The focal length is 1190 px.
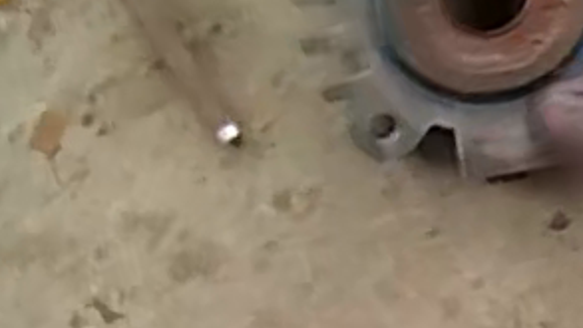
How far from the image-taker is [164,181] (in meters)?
0.51

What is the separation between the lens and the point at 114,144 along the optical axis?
51.6 centimetres

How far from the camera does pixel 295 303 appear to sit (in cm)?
49.1

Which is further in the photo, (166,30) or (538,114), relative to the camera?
(166,30)

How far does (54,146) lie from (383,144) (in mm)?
150

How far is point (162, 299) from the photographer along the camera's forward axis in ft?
1.69

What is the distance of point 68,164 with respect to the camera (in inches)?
20.49

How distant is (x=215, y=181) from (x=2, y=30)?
118mm

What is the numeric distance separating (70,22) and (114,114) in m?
0.05

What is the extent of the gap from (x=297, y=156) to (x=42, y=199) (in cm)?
11.4

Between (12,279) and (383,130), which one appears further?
(12,279)

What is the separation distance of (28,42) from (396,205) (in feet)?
0.58

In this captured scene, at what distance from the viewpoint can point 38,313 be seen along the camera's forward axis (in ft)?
1.70

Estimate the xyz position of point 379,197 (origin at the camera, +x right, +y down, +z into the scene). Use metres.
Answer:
(0.037, 0.014, 0.509)

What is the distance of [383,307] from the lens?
0.50 meters

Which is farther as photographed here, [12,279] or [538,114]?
[12,279]

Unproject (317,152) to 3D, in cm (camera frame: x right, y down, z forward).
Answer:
(1.1, -0.5, 51.0)

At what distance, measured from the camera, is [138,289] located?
516 mm

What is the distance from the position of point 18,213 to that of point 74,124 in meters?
0.05

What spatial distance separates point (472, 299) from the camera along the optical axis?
493 mm

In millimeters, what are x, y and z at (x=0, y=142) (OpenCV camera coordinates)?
(-130, -10, 525)
